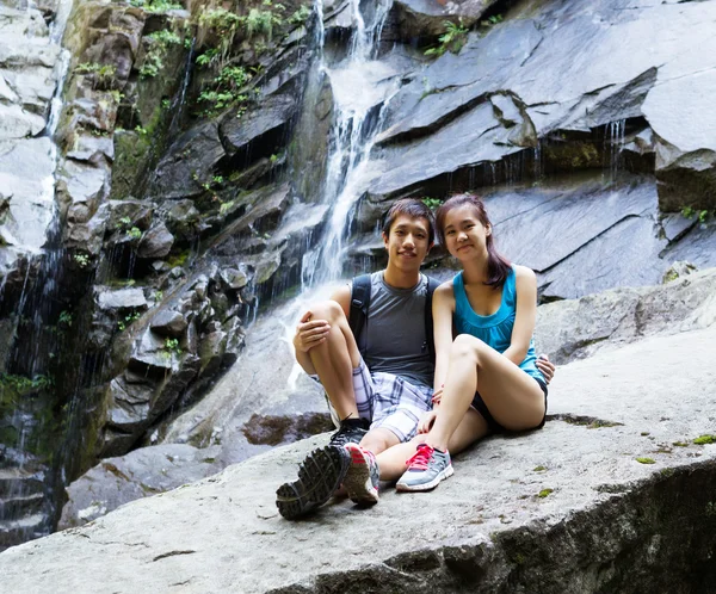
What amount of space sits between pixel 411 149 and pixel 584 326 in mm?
5722

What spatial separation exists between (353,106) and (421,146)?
6.10ft

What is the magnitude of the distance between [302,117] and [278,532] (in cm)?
1156

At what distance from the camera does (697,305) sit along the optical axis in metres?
6.07

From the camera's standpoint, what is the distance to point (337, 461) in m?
2.39

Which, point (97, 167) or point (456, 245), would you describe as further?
point (97, 167)

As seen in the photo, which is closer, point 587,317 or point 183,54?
point 587,317

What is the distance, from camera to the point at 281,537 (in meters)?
2.38

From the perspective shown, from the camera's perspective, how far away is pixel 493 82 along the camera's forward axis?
1162 centimetres

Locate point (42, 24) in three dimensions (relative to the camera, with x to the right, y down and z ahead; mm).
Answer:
(-6474, -5592, 14641)

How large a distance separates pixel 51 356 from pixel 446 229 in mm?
9715

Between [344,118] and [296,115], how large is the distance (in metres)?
1.09

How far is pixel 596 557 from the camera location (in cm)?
229

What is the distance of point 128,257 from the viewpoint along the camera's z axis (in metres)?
11.5

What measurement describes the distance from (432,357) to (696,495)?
141 cm

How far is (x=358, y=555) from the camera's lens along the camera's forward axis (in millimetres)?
2113

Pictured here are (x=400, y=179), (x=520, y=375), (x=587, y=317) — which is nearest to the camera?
(x=520, y=375)

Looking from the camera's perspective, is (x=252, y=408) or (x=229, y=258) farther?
(x=229, y=258)

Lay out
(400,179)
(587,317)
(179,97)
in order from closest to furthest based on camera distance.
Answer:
(587,317) → (400,179) → (179,97)

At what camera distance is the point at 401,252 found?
11.4 ft

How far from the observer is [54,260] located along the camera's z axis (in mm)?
11000

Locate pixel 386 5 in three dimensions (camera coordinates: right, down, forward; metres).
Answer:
(0.56, -5.80, 14.19)

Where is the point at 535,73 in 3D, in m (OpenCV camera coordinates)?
(2.79, -3.53, 11.26)
